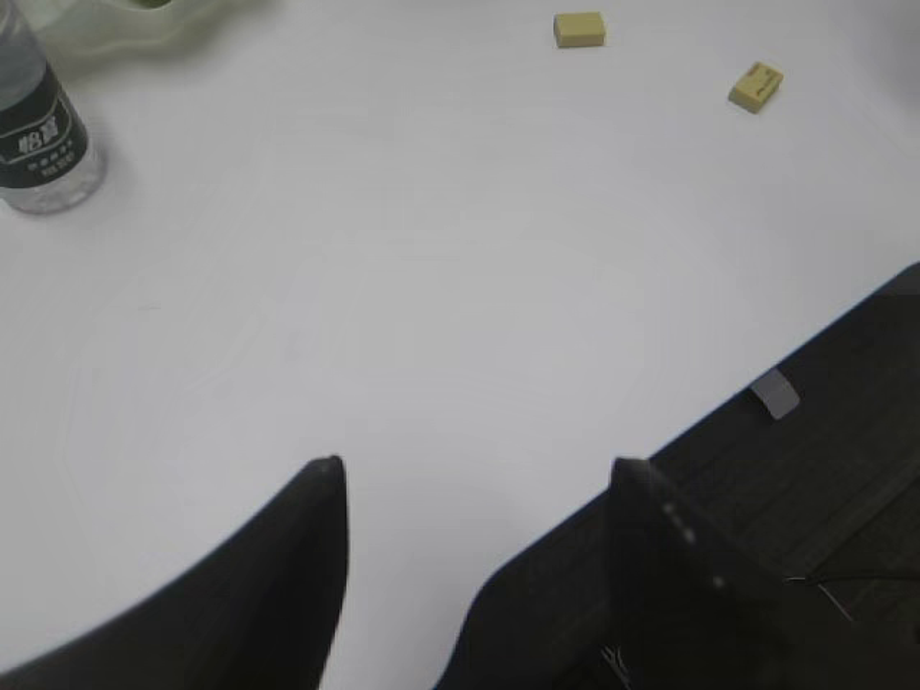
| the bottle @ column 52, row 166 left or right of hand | Left |
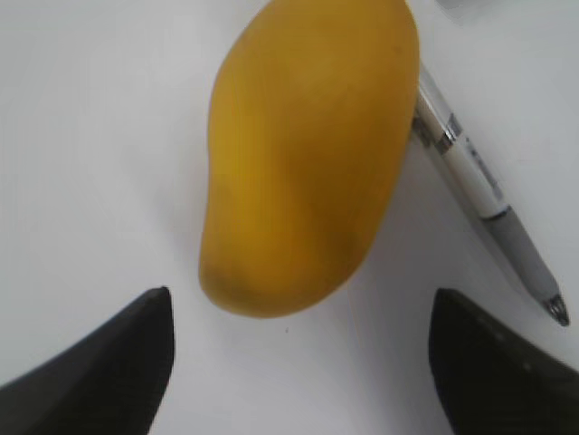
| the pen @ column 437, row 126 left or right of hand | Right |
